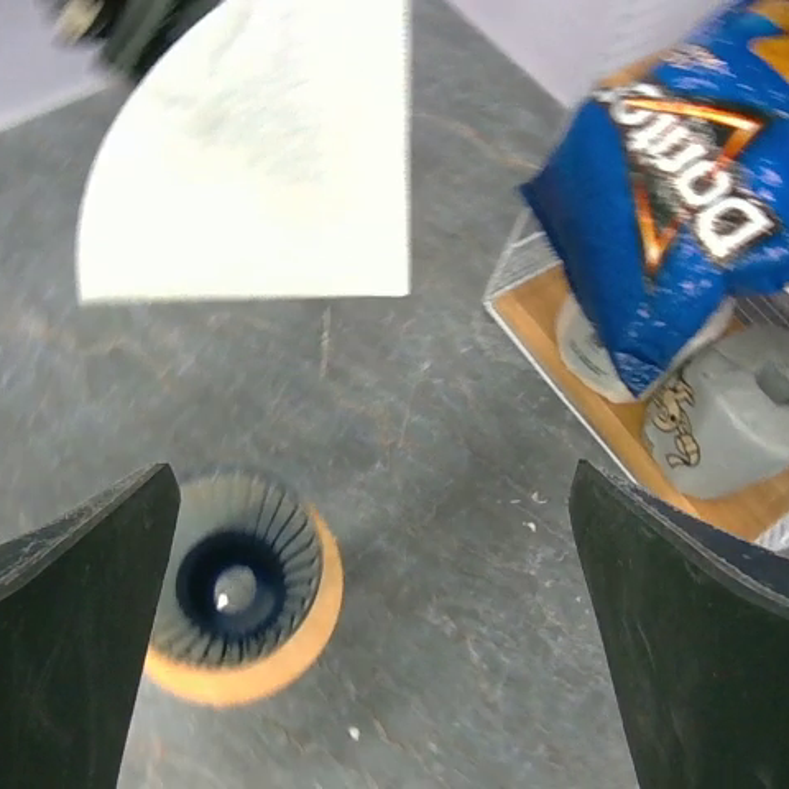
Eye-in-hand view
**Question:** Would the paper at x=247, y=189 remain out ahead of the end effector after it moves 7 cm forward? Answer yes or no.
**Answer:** yes

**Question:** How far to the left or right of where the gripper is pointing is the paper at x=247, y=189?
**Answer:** Approximately 1.7 in to the left.

